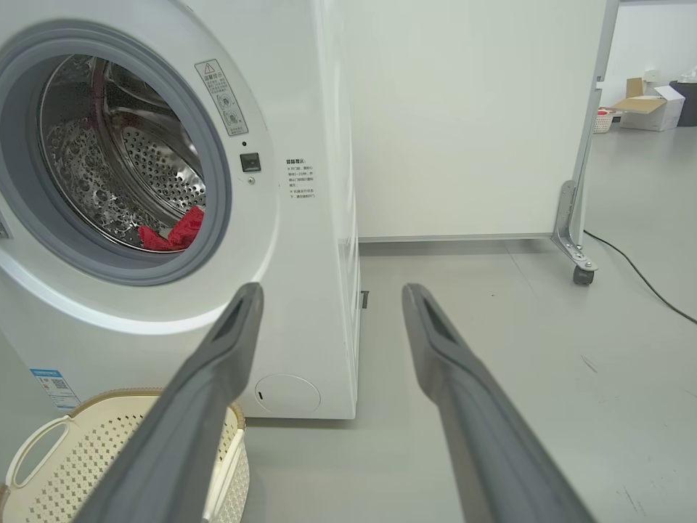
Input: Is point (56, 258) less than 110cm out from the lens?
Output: Yes
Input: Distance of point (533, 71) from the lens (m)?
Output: About 0.882m
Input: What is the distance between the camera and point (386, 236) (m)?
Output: About 1.086m
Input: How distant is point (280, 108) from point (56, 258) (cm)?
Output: About 40.4cm
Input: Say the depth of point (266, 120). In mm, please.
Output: About 374mm
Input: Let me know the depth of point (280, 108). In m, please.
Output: About 0.370m
